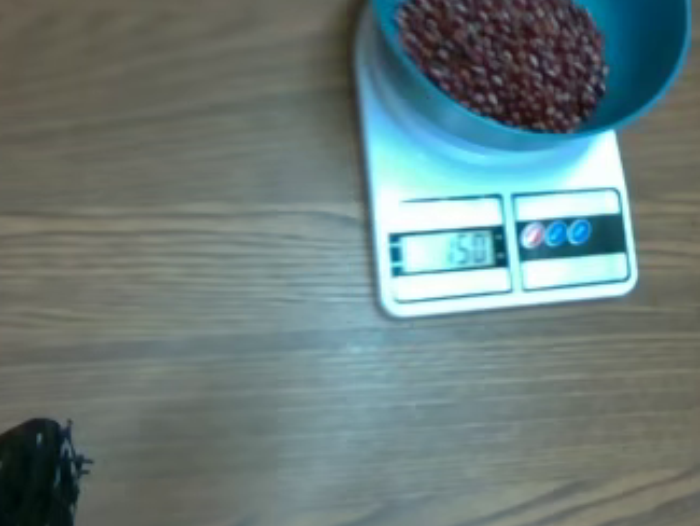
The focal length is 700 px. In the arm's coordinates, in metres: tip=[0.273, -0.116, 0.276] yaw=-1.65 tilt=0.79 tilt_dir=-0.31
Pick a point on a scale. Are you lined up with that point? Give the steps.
Scale: at (498, 223)
Where the gripper would land, going straight down: (294, 440)
Offset right in the image ≈ 0.106 m
Offset up in the image ≈ 0.118 m
Image right, in the arm's axes = (cos(yaw), sin(yaw)) = (cos(-1.65), sin(-1.65)) = (-0.079, -0.997)
Image up, in the arm's axes = (-sin(yaw), cos(yaw)) = (0.997, -0.079)
Move = offset right × image right + offset up × image up = 0.106 × (-0.079, -0.997) + 0.118 × (0.997, -0.079) = (0.109, -0.115) m
Goal = tip + move = (0.273, -0.116) + (0.109, -0.115) = (0.382, -0.231) m
Distance to move = √(0.109² + (-0.115)²) = 0.158 m
Lined up (within 0.02 m)? 0.158 ≥ 0.02, so no
